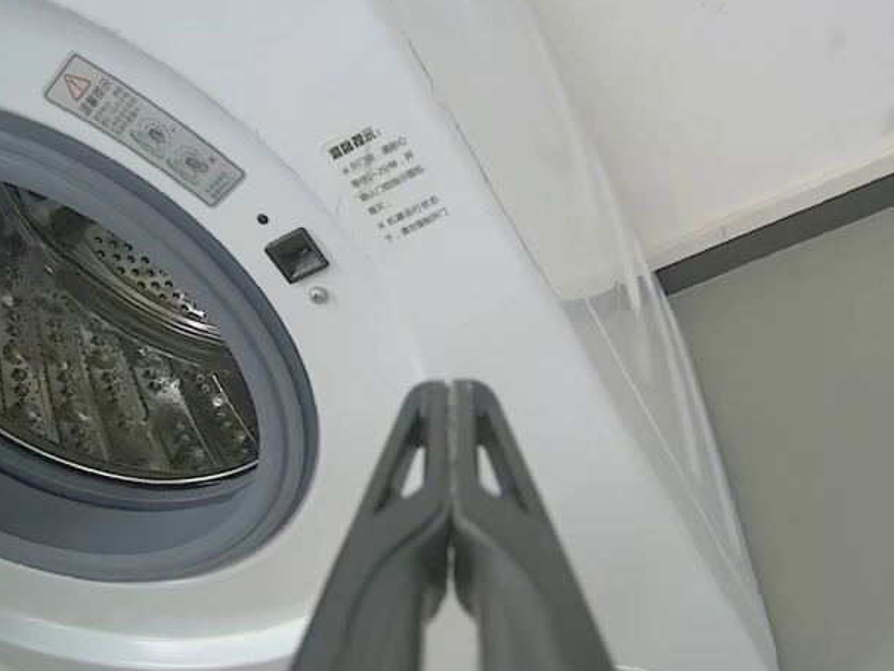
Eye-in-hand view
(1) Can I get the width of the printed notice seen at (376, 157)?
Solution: Something like 0.032 m.
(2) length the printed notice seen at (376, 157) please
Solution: Approximately 0.046 m.
